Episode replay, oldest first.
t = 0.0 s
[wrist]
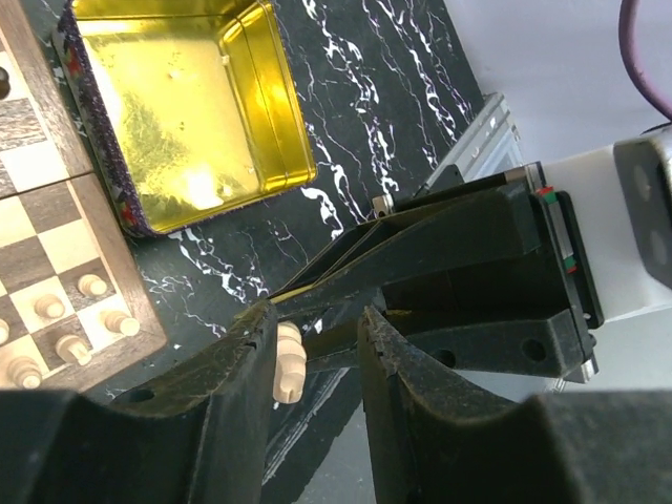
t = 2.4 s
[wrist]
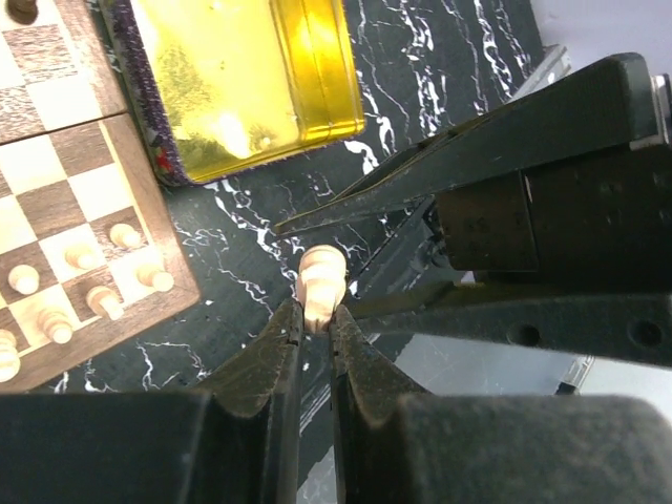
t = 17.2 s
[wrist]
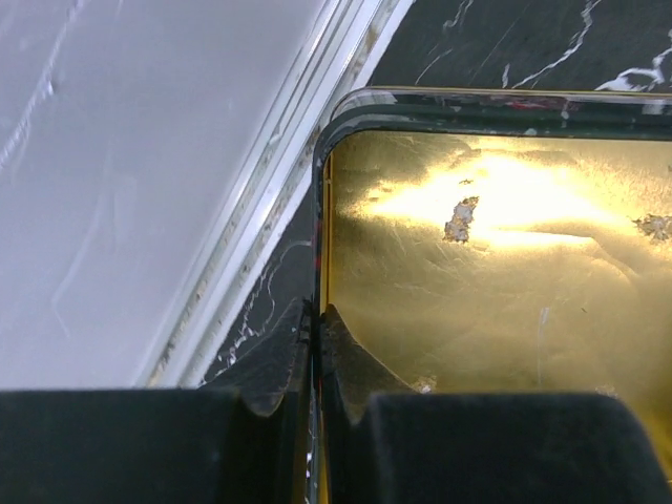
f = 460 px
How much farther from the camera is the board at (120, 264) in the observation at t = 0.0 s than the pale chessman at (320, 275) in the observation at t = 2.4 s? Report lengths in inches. 7 inches
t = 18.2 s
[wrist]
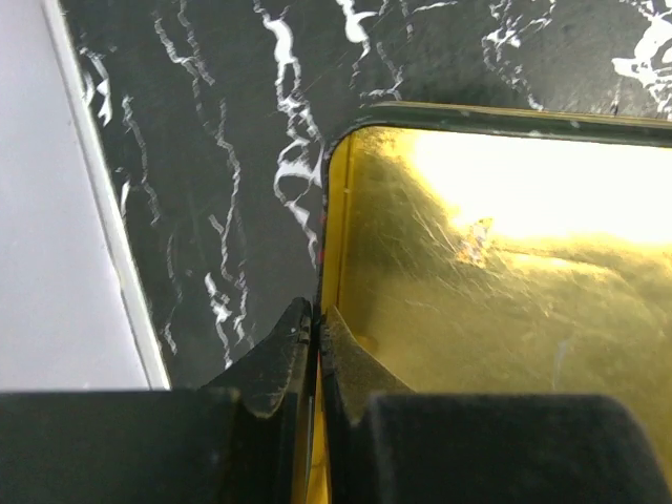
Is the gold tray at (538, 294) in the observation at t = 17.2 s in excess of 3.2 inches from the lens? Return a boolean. true
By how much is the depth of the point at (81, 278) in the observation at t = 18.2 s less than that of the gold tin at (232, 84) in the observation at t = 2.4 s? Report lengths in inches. 4 inches
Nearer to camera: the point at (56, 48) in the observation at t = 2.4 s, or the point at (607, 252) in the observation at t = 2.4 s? the point at (607, 252) in the observation at t = 2.4 s
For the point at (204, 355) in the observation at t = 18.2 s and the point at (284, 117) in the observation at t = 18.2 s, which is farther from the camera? the point at (204, 355) in the observation at t = 18.2 s
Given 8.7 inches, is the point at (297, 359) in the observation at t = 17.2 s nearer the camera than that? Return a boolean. true
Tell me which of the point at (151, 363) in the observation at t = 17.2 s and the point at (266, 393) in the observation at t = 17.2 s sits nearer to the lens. the point at (266, 393) in the observation at t = 17.2 s
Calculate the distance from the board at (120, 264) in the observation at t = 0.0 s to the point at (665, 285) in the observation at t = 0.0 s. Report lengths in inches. 13 inches
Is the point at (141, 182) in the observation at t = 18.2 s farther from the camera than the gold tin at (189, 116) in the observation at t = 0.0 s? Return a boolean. false
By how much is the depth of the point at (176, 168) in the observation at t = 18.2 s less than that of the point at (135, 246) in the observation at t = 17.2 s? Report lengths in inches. 3 inches
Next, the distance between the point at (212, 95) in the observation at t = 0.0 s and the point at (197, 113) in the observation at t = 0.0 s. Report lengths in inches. 1 inch
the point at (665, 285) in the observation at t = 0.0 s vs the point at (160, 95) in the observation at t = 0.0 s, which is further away the point at (160, 95) in the observation at t = 0.0 s
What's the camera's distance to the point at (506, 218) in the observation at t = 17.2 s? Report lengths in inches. 7 inches
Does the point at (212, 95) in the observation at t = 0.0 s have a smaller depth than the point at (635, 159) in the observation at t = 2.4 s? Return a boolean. false
